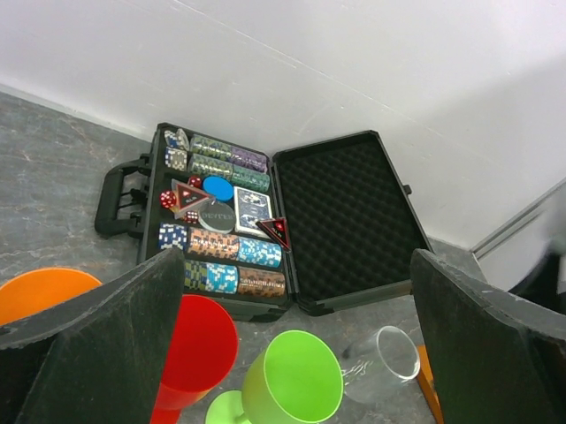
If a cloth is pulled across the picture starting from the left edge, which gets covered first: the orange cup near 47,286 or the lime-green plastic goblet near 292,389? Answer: The orange cup
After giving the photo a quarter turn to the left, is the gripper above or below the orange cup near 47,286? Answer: Above
